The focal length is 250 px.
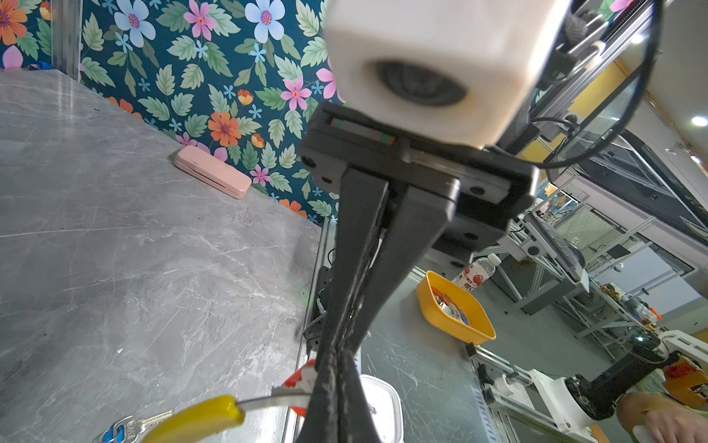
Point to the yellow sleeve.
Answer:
(199, 420)

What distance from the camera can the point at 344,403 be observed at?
70mm

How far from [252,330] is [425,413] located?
377 mm

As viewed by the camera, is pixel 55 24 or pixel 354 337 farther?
pixel 55 24

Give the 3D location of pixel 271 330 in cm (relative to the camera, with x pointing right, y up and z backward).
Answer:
(-11.9, -17.4, -43.1)

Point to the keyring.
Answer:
[268, 401]

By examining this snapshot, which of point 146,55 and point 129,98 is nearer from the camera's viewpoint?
point 146,55

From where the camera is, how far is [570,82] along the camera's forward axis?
55.3 centimetres

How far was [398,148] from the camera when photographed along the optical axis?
108 millimetres

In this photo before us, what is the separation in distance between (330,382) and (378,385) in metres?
0.015

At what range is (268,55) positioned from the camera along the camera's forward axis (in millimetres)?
581

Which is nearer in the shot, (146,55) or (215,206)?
(215,206)

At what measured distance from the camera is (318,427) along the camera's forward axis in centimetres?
6.1

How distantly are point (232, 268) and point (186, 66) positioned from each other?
1.601ft

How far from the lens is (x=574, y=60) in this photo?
0.147m

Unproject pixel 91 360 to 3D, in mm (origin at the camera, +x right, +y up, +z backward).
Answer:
(-285, -147, -283)

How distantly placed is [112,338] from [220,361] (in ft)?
0.431

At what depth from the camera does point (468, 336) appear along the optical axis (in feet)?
2.305

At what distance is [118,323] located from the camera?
320 millimetres
